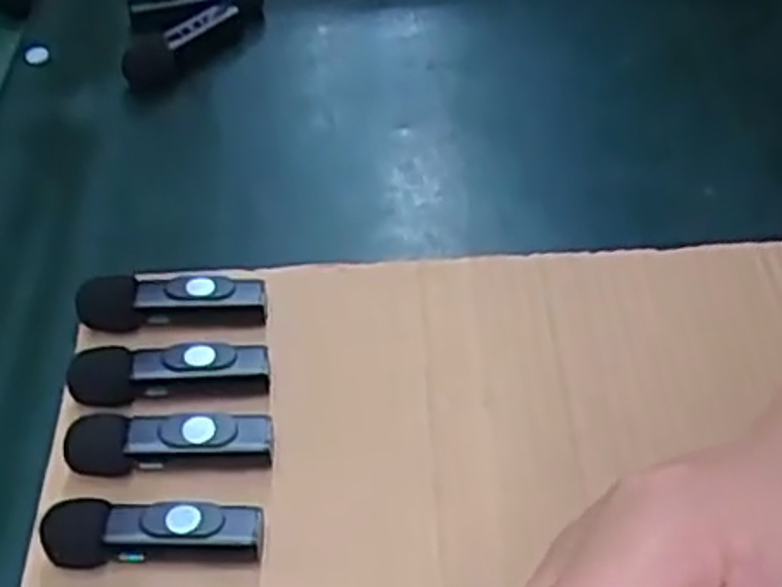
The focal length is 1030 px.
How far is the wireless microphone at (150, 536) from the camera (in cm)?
30.5
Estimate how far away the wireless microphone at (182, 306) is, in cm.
36.0
